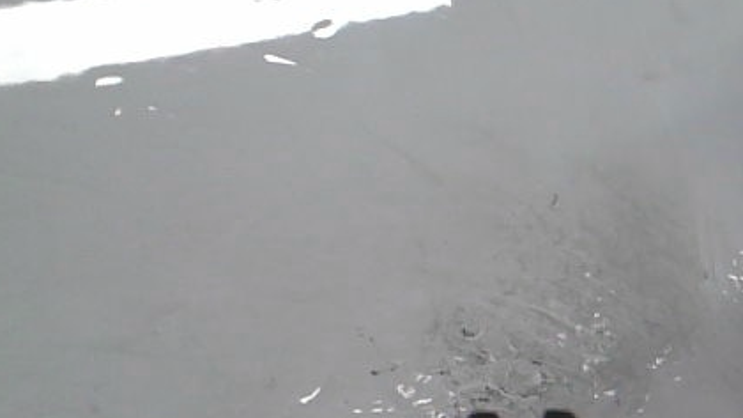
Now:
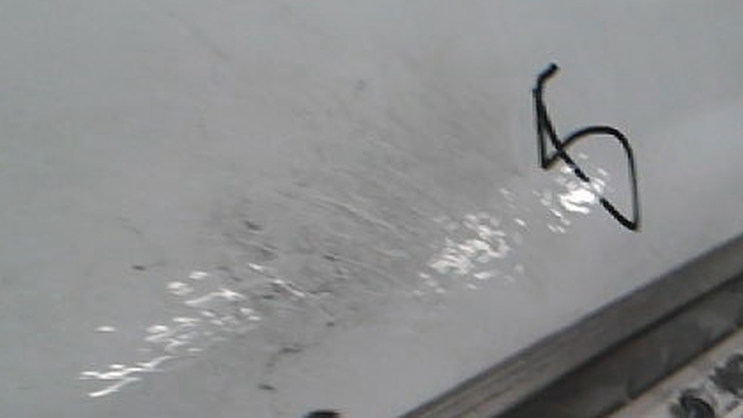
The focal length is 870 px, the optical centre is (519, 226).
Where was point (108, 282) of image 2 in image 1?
[350, 386]
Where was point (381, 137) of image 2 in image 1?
[577, 247]
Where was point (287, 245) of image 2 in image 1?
[498, 350]
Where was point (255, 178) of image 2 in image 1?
[469, 289]
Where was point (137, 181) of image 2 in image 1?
[371, 295]
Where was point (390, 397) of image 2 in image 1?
out of view
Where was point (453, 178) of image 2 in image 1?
[646, 283]
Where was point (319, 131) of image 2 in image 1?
[522, 244]
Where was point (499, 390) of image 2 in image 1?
out of view
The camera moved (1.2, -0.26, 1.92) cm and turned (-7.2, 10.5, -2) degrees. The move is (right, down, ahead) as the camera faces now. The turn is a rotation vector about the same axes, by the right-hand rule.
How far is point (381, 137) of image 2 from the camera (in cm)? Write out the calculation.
Match in image 1: (577, 247)
Lens distortion: small
Corrected for the turn = (577, 247) rotated by (7.2, -10.5, 2) degrees = (418, 136)
Disparity in x = 418 - 381 = 37 px
Pixels from centre = 418 - 519 = -101 px
Depth = (focal length * move right - pixels from centre * move ahead) / disparity = (870 * 1.2 - (-101) * 1.92) / 37 = (1044 - (-193.92)) / 37 = 1237.92 / 37 = 33.5 cm
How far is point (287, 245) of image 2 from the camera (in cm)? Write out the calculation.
Match in image 1: (498, 350)
Lens distortion: small
Corrected for the turn = (498, 350) rotated by (7.2, -10.5, 2) degrees = (334, 237)
Disparity in x = 334 - 287 = 47 px
Pixels from centre = 334 - 519 = -185 px
Depth = (focal length * move right - pixels from centre * move ahead) / disparity = (870 * 1.2 - (-185) * 1.92) / 47 = (1044 - (-355.2)) / 47 = 1399.2 / 47 = 29.8 cm
